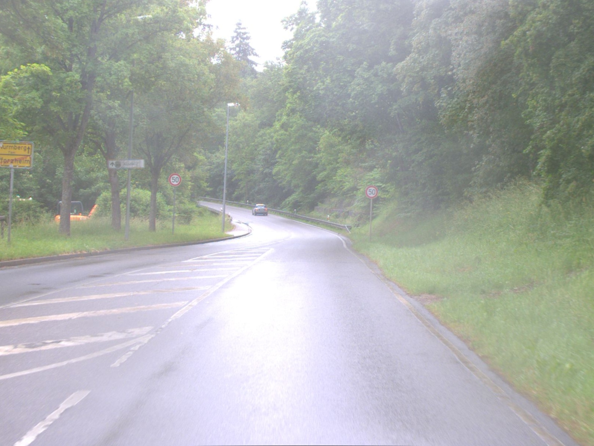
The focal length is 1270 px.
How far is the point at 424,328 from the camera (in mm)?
15843

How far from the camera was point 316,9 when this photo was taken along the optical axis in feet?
198

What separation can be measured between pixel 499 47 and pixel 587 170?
9648mm

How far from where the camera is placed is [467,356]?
12842mm

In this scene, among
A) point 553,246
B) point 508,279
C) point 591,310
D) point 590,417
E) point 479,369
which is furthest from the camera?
point 553,246

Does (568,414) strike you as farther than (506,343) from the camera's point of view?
No

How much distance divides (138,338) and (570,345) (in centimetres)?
463

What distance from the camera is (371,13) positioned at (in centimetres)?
6455

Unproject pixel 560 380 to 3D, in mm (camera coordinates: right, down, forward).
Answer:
(2180, 1298, 10552)

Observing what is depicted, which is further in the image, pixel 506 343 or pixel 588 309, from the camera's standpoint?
pixel 588 309

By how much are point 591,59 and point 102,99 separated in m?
23.2

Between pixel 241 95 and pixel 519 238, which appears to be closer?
pixel 519 238

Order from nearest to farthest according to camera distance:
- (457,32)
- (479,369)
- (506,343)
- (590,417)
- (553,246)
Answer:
(590,417)
(479,369)
(506,343)
(553,246)
(457,32)

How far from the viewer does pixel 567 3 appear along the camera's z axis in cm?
2525

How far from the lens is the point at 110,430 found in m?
8.30

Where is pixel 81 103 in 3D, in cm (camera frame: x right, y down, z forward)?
(-744, -408, 4386)

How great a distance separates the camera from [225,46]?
6251cm

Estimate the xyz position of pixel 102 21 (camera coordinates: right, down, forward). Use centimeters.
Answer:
(-713, -733, 4661)

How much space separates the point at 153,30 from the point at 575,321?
101 feet

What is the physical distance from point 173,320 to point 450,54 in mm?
28860

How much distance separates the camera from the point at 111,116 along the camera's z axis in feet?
169

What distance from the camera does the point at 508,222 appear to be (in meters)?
35.2

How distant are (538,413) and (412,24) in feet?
152
